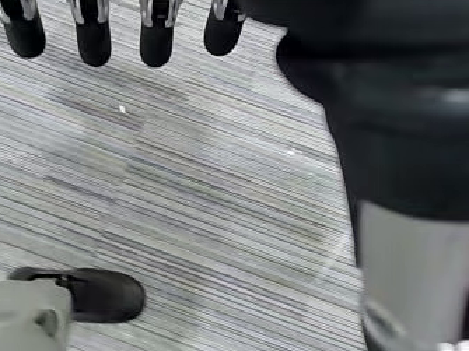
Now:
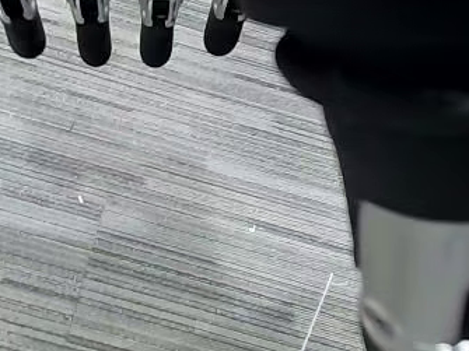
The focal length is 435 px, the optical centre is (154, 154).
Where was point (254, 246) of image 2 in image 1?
[292, 169]
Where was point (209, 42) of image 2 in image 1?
on the gripper
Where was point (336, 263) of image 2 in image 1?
hidden
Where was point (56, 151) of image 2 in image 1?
hidden
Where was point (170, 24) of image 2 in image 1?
on the gripper
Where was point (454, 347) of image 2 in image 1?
on the gripper
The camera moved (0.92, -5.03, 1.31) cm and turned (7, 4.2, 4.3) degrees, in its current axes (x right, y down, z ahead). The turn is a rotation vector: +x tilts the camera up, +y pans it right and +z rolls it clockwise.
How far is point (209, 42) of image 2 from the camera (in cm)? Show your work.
Match in image 1: it moves with the camera, so can't triangulate
Estimated depth ~ 17.6 cm
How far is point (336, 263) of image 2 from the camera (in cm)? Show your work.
Match in image 1: hidden, so can't triangulate
Estimated depth ~ 67.2 cm
